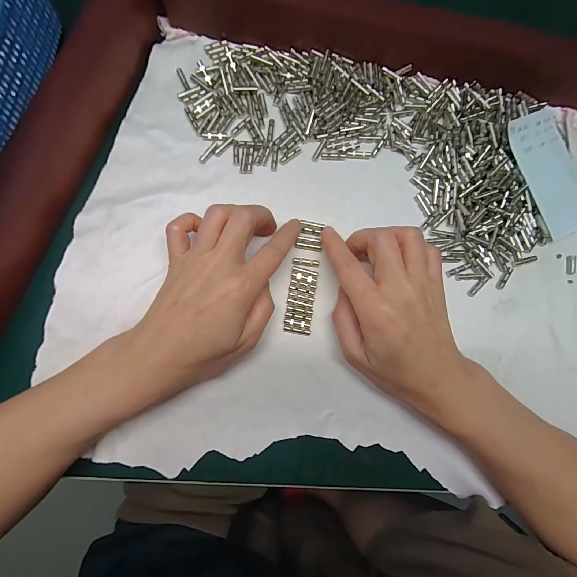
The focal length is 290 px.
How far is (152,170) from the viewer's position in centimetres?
23.2

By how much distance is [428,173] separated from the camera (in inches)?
9.72

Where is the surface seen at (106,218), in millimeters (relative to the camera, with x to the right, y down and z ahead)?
(-137, -53, 221)

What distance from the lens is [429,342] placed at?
18.5 cm

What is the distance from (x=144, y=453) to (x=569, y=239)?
373mm

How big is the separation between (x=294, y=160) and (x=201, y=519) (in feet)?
1.325

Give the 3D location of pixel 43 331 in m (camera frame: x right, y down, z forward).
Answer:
(-0.174, 0.030, 0.208)

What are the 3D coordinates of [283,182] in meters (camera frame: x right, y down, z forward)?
(-0.004, -0.087, 0.241)

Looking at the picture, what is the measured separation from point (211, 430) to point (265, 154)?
21.5cm

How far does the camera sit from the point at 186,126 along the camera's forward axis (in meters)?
0.239

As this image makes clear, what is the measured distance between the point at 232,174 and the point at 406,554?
30.9 cm

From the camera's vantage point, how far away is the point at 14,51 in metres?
0.193

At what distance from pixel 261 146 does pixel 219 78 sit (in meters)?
0.068

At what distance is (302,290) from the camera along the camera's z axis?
224mm

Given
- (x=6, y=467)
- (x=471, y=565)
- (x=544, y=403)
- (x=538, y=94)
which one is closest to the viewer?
(x=6, y=467)

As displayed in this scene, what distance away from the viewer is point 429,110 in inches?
10.04

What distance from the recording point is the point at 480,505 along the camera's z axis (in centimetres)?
21.0

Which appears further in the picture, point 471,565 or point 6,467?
point 471,565

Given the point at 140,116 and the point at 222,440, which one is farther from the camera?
the point at 140,116

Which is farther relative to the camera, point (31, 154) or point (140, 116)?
point (140, 116)

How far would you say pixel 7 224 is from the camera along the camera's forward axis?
0.187 meters

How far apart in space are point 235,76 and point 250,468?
30.5 cm

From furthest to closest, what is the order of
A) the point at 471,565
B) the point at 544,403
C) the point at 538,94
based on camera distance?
the point at 538,94, the point at 544,403, the point at 471,565
